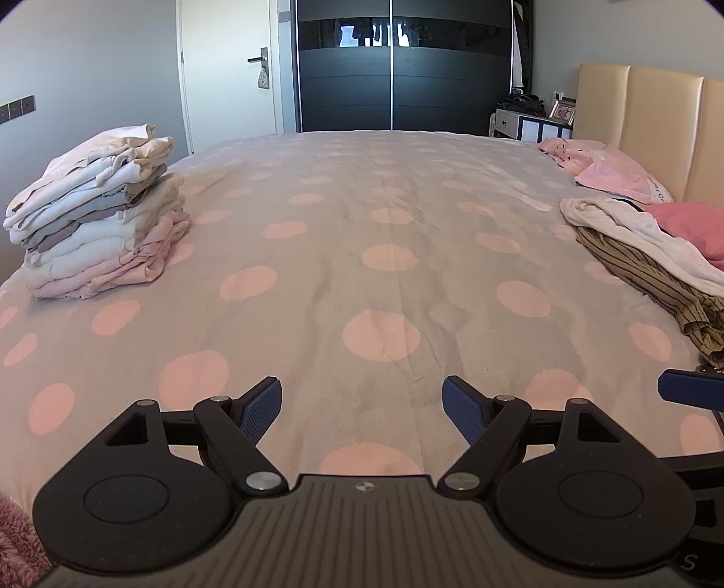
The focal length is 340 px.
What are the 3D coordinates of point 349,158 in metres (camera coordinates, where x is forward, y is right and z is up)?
(0.980, -0.047, 0.439)

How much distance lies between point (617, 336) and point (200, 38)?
10.157 ft

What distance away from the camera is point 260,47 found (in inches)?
76.51

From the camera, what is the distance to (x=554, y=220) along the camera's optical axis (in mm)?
590

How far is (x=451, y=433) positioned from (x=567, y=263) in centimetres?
36.0

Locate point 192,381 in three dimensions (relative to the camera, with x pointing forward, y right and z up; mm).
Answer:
(276, -157, -74)

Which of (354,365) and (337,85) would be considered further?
(337,85)

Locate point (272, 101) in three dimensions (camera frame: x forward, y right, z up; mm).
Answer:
(2217, -713, 1530)

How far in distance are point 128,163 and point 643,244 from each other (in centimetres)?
78.5

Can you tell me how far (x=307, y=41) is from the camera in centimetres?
197.2

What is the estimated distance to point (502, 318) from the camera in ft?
1.146

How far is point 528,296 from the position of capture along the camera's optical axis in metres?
0.382

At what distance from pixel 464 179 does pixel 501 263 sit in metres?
0.434

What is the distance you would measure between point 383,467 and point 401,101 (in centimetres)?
257.3

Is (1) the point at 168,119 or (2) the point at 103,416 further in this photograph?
(1) the point at 168,119

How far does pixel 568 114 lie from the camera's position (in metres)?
1.482

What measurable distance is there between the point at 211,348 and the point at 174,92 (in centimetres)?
280.5

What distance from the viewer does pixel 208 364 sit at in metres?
0.294

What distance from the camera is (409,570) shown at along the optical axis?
0.039 m

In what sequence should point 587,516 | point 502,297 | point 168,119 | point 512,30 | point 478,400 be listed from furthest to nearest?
point 168,119
point 512,30
point 502,297
point 478,400
point 587,516

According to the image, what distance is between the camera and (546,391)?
0.863ft

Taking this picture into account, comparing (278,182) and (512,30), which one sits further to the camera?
(512,30)

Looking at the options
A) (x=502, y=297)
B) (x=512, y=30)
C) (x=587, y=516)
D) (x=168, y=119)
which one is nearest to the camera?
(x=587, y=516)
